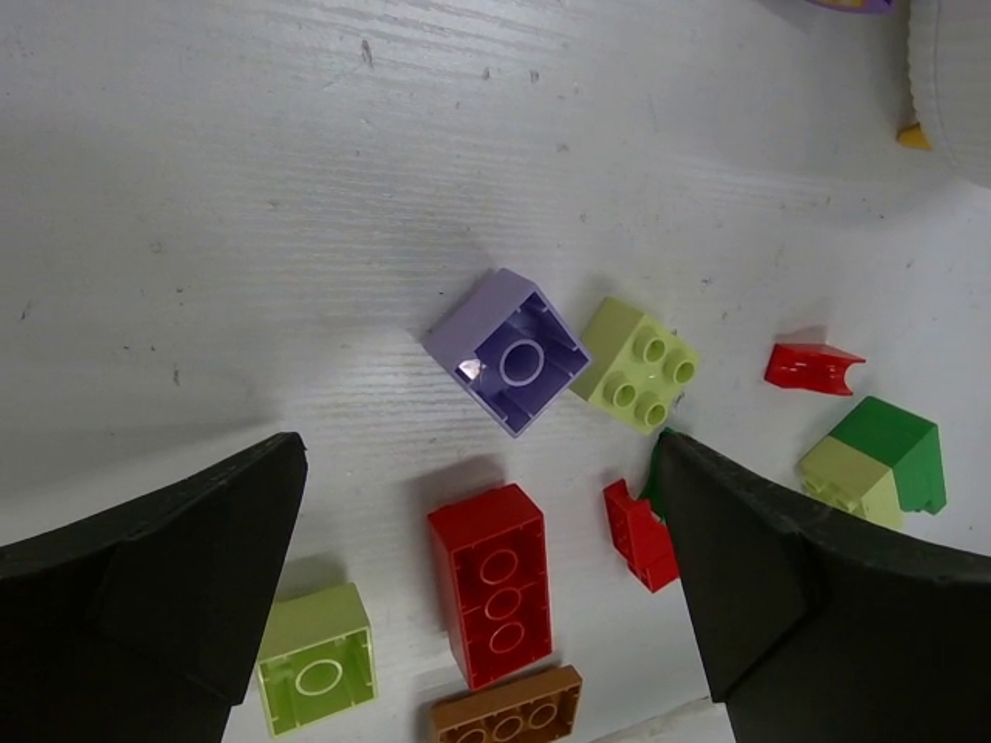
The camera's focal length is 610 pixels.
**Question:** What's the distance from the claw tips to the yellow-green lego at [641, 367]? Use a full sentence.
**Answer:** The distance from the fingertips to the yellow-green lego at [641, 367] is 6 cm.

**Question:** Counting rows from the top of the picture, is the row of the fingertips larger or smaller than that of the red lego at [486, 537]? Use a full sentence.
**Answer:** The row number is smaller for the fingertips.

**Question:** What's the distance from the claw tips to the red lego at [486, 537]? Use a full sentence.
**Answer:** The distance from the fingertips to the red lego at [486, 537] is 4 cm.

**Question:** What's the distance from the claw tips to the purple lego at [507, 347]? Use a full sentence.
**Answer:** The distance from the fingertips to the purple lego at [507, 347] is 3 cm.

